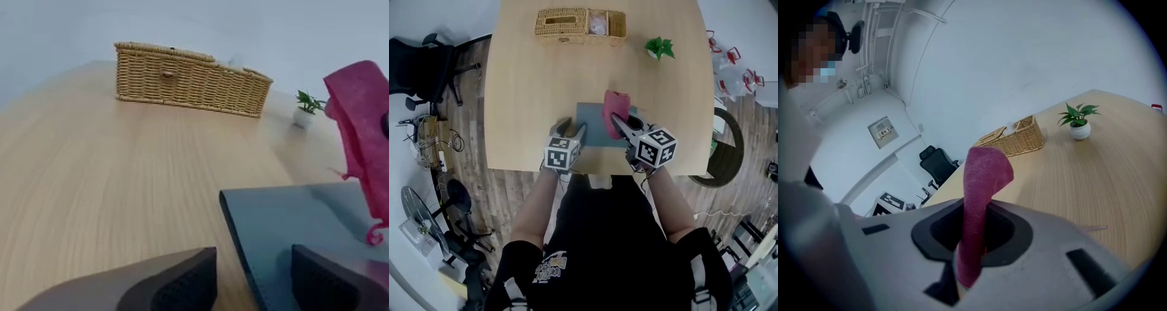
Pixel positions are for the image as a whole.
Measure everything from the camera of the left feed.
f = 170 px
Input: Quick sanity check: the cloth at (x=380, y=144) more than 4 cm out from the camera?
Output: yes
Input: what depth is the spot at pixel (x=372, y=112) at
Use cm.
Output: 8.7 cm
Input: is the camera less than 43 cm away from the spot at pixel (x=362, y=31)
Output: no
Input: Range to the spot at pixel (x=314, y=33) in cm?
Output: 67.3 cm
